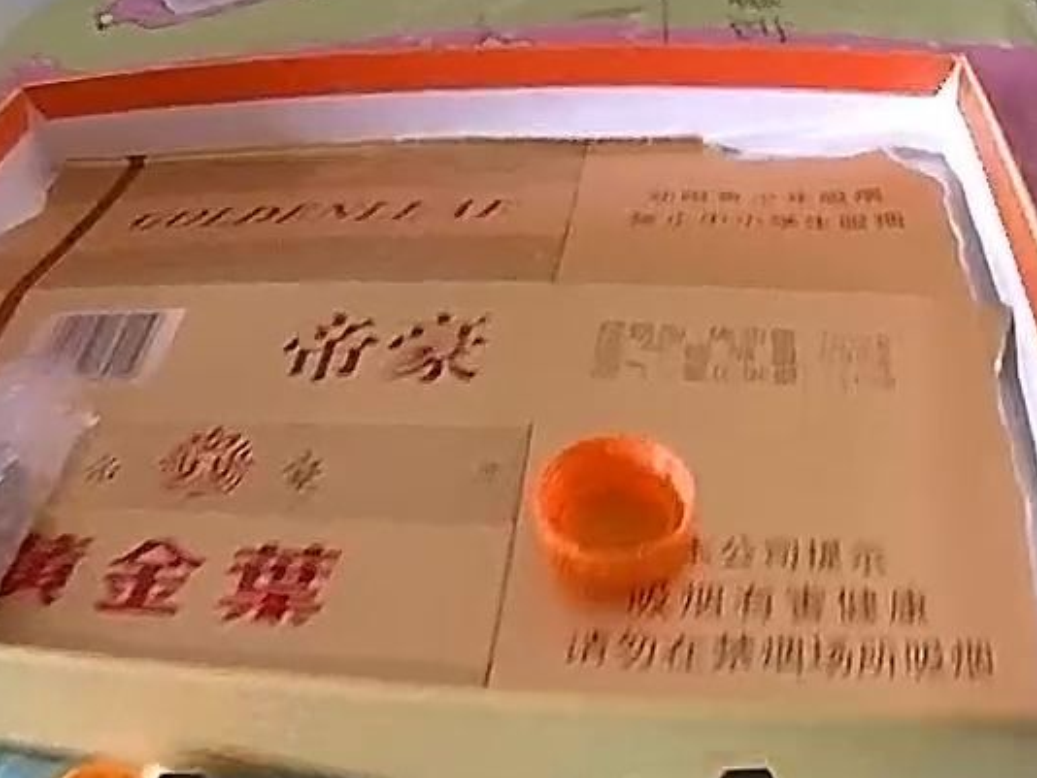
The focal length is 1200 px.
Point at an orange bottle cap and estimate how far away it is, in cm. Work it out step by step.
Position in the image: (620, 515)
Endpoints: (535, 518), (696, 518)
Size in the image = 696 − 535 = 161 px
True size ≈ 3.1 cm
Distance = focal length × true size / size in the image = 1200 × 3.1 / 161 = 23.1 cm
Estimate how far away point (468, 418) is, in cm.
25.6
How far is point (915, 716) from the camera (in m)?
0.159
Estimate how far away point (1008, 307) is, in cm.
25.8
